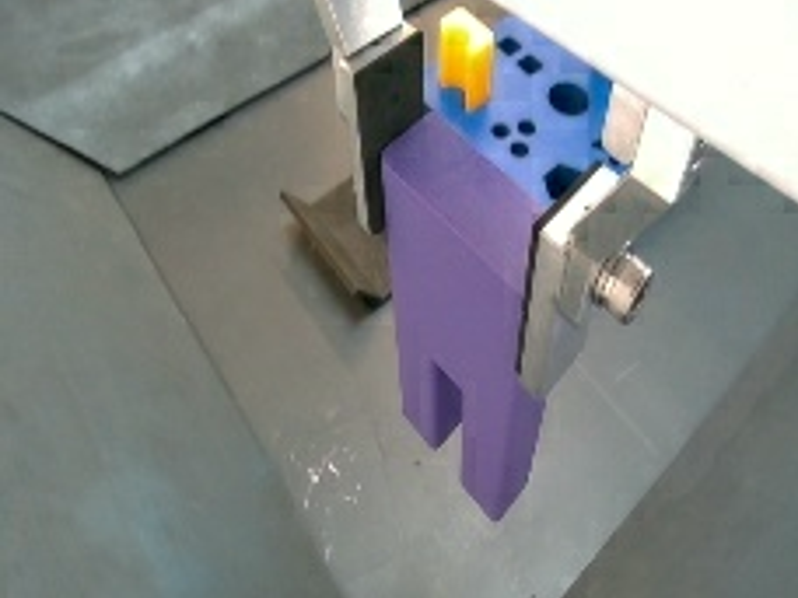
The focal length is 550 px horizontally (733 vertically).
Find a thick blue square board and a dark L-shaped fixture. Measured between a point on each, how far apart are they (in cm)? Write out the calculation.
Thick blue square board: at (551, 99), depth ≈ 57.7 cm
Dark L-shaped fixture: at (337, 236), depth ≈ 53.3 cm
Gap in the image plane ≈ 24.8 cm
Depth gap = 57.7 − 53.3 = 4.4 cm
Total distance = √(gap in the image plane² + depth gap²) = √(24.8² + 4.4²) = 25.2 cm
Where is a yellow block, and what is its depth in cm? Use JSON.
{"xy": [460, 61], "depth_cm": 54.2}
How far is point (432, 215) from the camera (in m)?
0.131
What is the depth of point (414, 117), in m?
0.141
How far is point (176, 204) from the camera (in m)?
0.557
